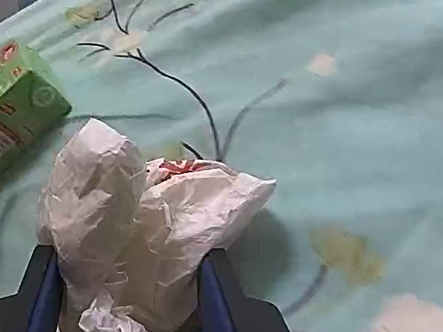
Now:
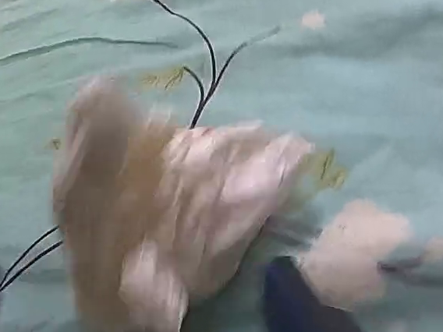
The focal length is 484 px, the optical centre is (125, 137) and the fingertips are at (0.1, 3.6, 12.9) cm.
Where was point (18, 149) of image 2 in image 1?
[22, 252]
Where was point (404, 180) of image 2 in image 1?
out of view
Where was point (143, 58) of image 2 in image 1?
[138, 135]
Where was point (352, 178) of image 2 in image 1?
[391, 269]
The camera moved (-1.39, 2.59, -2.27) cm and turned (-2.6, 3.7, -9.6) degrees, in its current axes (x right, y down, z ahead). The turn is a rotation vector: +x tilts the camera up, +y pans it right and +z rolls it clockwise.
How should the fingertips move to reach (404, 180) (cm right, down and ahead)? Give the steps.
Match in image 1: out of view, so can't triangulate
Depth by eye ≈ 12.3 cm
Right of the camera ≈ 8.1 cm
Down from the camera ≈ 1.2 cm
From the fingertips = (right, down, depth) - fingertips = (8.1, 1.2, 12.3) - (0.1, 3.6, 12.9) = (8.0, -2.4, -0.6) cm
Between the fingers? no
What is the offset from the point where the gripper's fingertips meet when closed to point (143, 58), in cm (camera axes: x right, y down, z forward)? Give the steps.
Match in image 1: (138, 135)
Lens distortion: small
Without the rotation = (138, 135) rotated by (2.6, -3.7, 9.6) degrees = (109, 113)
Disparity in y = 113 - 58 = 55 px
Pixels from centre = 113 - 137 = -24 px
Depth = (focal length × move down - pixels from centre × move ahead) / disparity = (484 × 2.59 - (-24) × (-2.27)) / 55 = (1253.56 - 54.48) / 55 = 1199.08 / 55 = 21.8 cm
Right of the camera = (x - centre x) × depth / focal length = (143 - 125) × 21.8 / 484 = 0.8 cm
Down from the camera = (y - centre y) × depth / focal length = (58 - 137) × 21.8 / 484 = -3.6 cm
From the fingertips = (right, down, depth) - fingertips = (0.8, -3.6, 21.8) - (0.1, 3.6, 12.9) = (0.7, -7.2, 8.9) cm
Between the fingers? no
